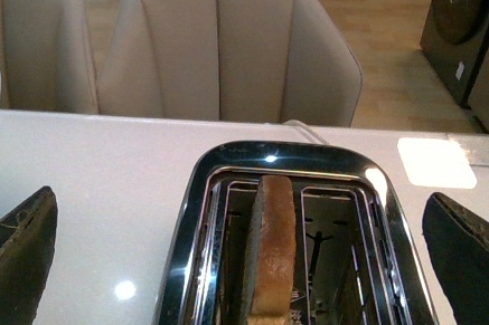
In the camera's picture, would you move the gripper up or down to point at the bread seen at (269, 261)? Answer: Down, in its own frame.
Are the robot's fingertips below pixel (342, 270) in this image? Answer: No.
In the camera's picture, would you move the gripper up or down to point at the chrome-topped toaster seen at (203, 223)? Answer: Down, in its own frame.
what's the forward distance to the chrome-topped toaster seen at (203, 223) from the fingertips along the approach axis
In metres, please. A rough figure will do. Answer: The chrome-topped toaster seen at (203, 223): 0.14 meters.
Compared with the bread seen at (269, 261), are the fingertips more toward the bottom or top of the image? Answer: The fingertips are nearer the top of the image than the bread seen at (269, 261).
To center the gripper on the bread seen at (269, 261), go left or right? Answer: right
